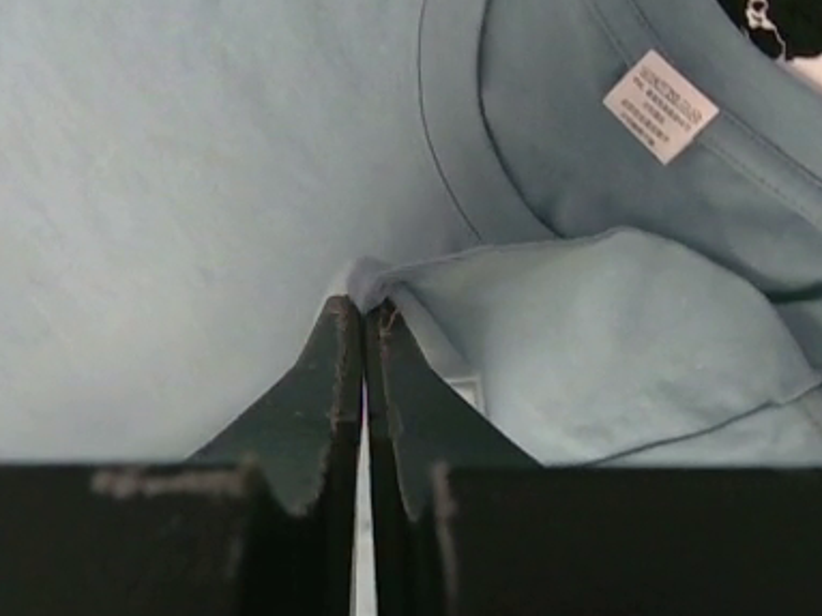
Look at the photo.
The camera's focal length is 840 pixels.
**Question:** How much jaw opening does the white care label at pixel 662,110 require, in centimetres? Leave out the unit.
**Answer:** 2.6

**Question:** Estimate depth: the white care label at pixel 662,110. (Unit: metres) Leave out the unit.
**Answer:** 0.240

